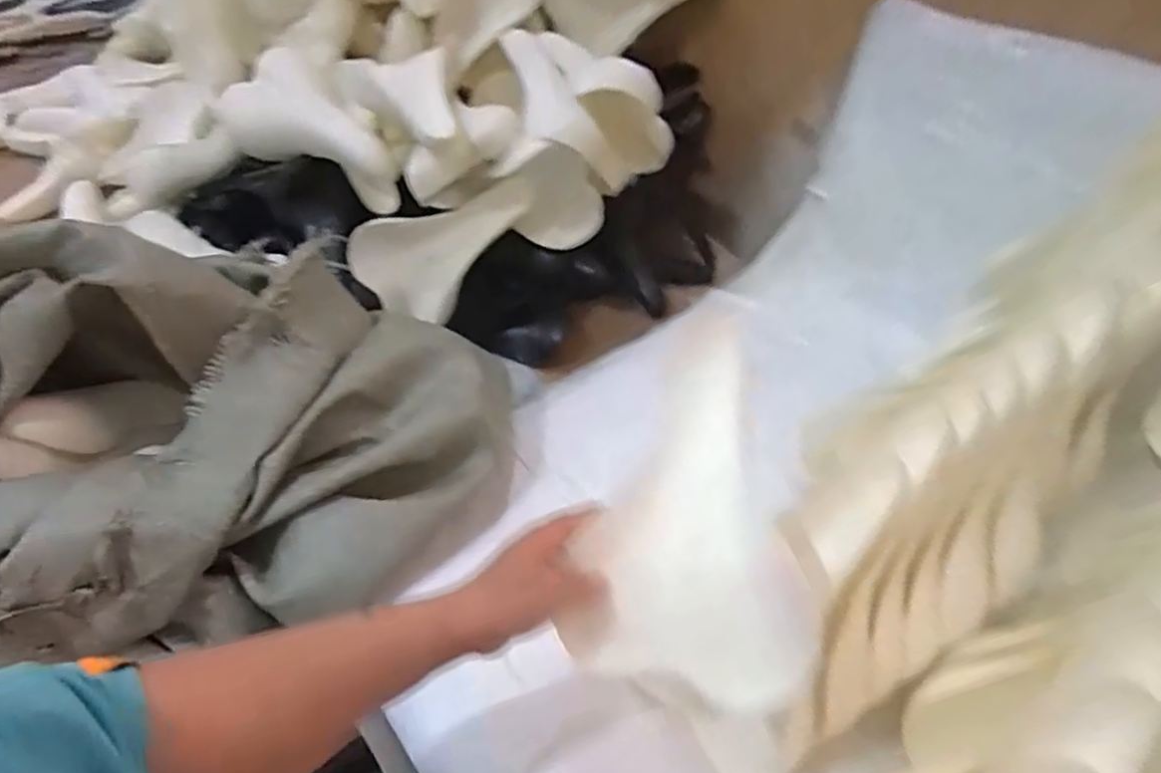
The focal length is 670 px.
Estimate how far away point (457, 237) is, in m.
0.844
